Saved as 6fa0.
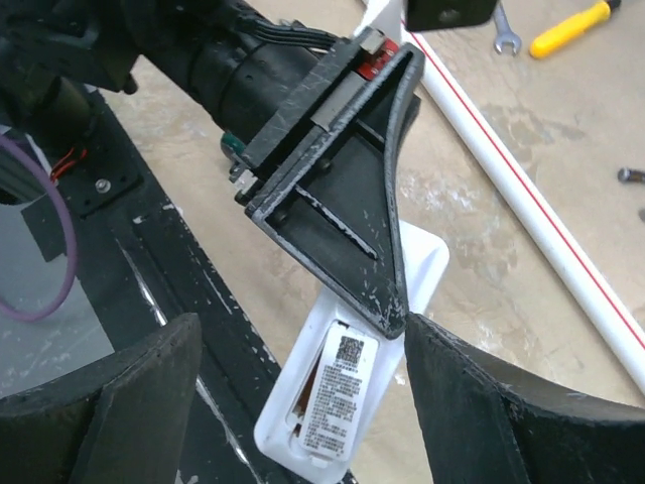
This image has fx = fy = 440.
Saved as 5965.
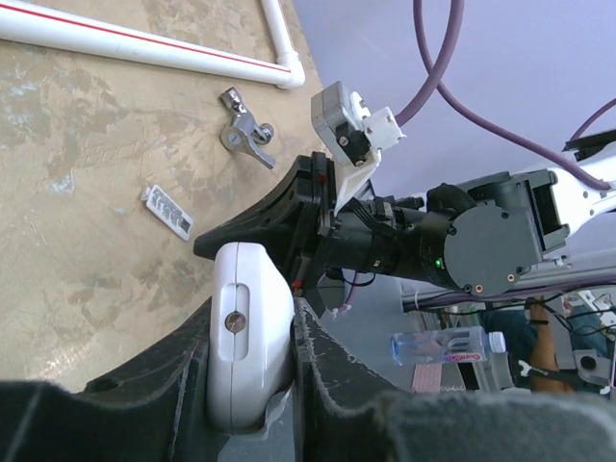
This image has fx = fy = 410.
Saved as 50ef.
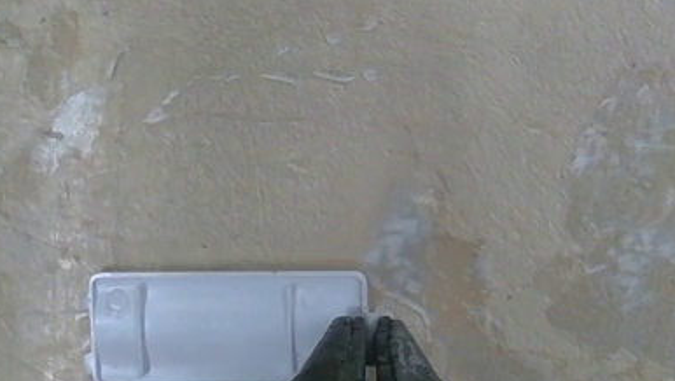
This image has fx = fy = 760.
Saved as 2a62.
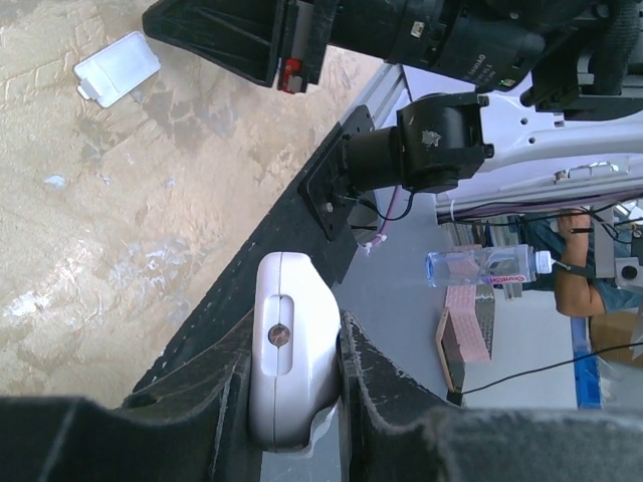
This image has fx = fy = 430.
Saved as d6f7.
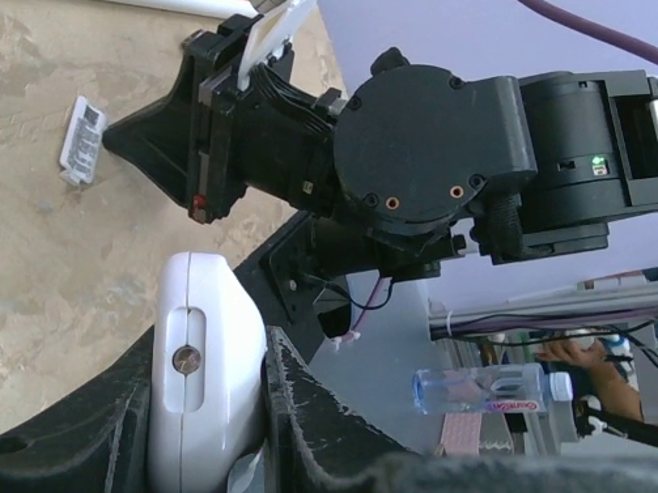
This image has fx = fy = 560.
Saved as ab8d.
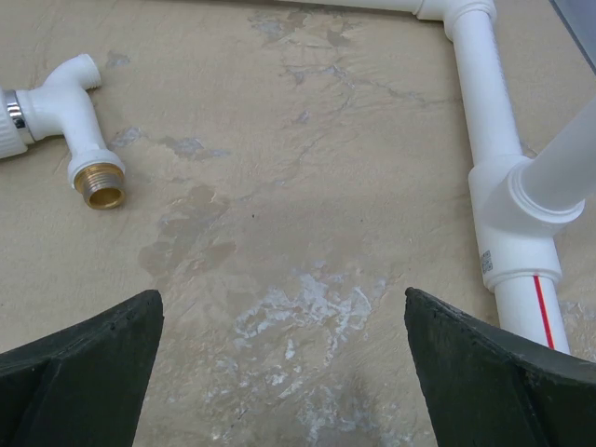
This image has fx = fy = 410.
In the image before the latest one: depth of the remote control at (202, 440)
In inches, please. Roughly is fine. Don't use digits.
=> four inches
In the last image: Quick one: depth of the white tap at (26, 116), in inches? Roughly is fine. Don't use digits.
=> eight inches
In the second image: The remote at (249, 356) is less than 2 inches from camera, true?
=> nope
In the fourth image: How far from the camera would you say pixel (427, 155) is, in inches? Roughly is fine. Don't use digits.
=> fifteen inches
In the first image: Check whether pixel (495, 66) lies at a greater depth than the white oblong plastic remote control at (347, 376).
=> yep
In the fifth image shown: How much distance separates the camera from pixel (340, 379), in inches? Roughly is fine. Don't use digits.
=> twenty-three inches
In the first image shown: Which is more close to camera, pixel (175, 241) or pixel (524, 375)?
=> pixel (524, 375)
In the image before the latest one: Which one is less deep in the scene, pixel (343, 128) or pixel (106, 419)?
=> pixel (106, 419)
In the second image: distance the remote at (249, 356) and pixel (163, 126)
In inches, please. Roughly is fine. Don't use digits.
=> thirteen inches
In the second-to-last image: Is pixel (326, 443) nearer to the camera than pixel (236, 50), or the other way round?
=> pixel (326, 443)
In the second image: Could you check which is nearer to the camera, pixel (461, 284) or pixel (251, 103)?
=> pixel (461, 284)
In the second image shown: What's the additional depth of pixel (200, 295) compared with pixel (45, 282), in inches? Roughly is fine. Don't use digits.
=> five inches
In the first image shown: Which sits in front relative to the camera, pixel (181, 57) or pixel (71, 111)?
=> pixel (181, 57)
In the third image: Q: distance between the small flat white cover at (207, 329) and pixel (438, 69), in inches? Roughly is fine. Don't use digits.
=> three inches
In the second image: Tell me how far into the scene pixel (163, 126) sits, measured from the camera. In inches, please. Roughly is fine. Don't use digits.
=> fifteen inches
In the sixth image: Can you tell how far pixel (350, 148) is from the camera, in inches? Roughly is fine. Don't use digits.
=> ten inches
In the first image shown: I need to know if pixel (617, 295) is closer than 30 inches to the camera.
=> yep
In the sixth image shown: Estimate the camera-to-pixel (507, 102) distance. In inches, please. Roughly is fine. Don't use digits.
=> nine inches
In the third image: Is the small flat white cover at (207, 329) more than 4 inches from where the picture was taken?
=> yep
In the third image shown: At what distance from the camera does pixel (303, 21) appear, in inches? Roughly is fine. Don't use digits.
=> six inches
